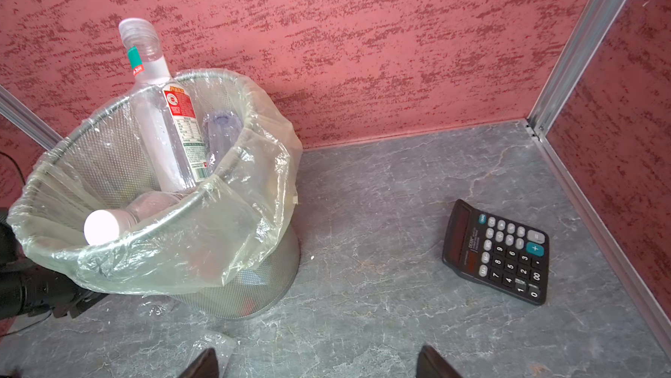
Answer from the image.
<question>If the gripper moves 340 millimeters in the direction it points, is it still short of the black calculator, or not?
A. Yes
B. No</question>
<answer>B</answer>
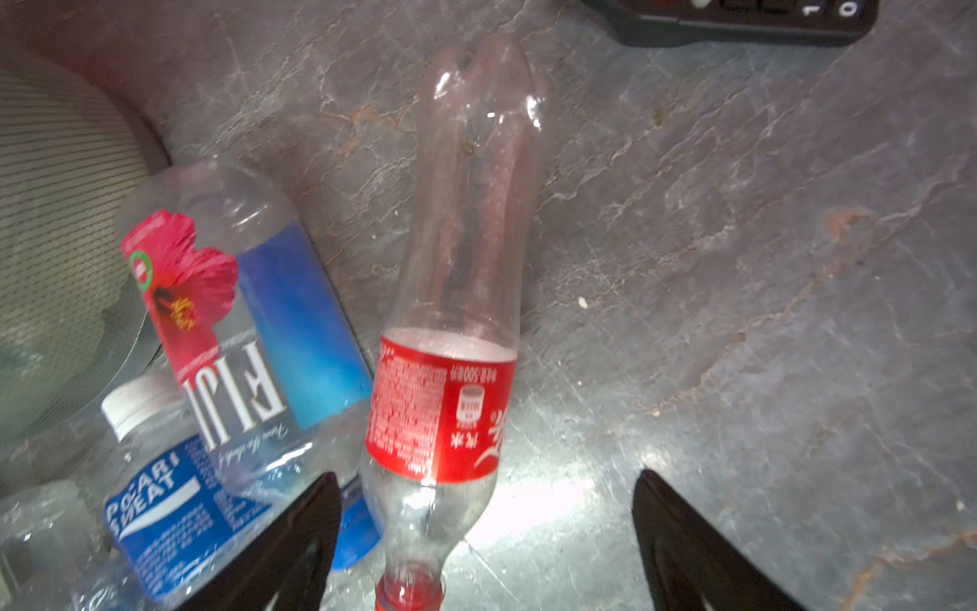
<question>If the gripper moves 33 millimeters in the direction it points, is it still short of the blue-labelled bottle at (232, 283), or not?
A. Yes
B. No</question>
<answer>A</answer>
